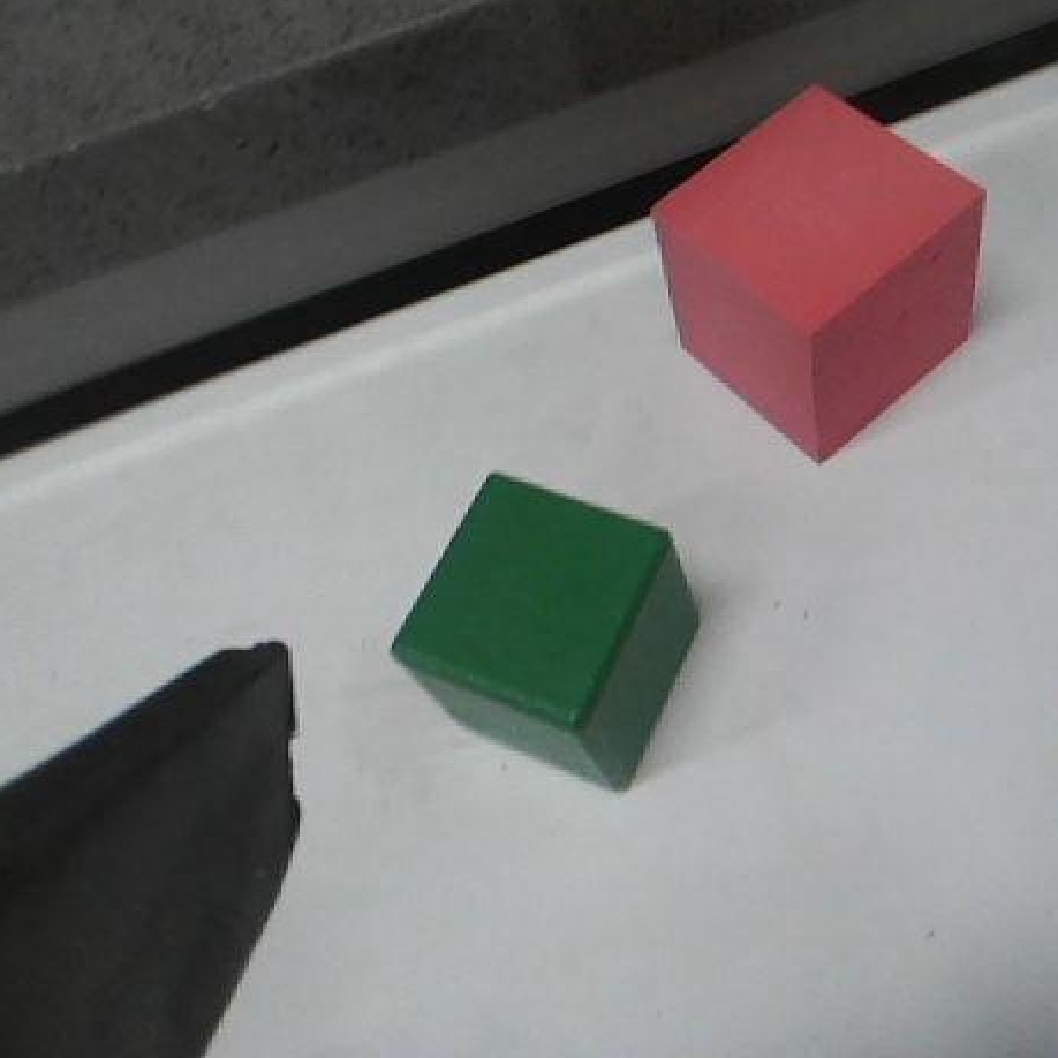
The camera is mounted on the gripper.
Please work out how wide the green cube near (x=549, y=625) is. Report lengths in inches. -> 2.5 inches.
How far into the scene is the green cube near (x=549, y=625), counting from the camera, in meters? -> 0.246 meters.
